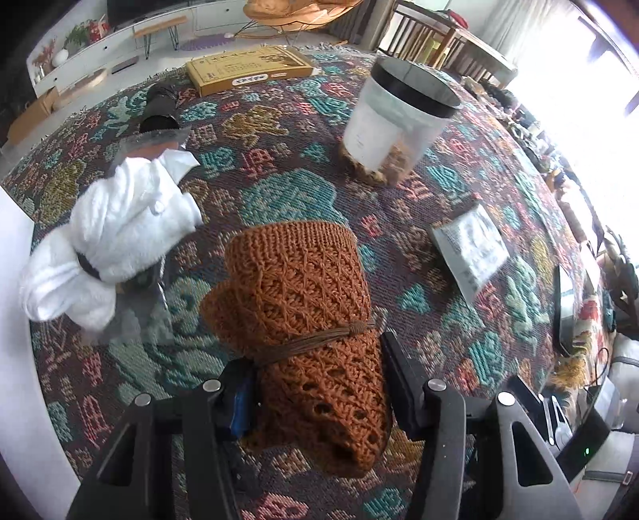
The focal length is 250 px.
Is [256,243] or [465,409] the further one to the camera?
[256,243]

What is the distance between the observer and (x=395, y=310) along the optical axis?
19.9 cm

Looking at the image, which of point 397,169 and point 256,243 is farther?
point 397,169

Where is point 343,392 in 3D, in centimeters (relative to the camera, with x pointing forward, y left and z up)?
(8.0, -0.7, -4.2)

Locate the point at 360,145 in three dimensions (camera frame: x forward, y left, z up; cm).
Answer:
(20.4, -3.5, 12.0)

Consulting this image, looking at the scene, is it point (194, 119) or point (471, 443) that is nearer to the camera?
point (471, 443)

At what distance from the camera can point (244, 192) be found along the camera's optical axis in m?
0.204

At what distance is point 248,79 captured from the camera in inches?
10.05

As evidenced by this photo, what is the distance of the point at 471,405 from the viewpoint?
0.066m

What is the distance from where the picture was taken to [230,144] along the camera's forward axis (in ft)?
0.722

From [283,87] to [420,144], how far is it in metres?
0.229

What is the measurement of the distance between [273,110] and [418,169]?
194mm

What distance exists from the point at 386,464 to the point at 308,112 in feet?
1.255

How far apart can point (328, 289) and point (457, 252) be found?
0.173 metres

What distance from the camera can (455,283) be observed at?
22.4 cm

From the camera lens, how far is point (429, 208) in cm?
24.9

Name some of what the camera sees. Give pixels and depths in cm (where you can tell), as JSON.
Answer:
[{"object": "clear jar", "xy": [395, 119]}, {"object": "black cylinder", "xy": [159, 107], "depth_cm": 17.6}, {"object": "yellow box", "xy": [248, 67]}, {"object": "white towel roll", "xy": [119, 223], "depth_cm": 9.7}, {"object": "orange knitted roll", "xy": [295, 280], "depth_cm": 9.4}]

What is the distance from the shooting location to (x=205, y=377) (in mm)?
149
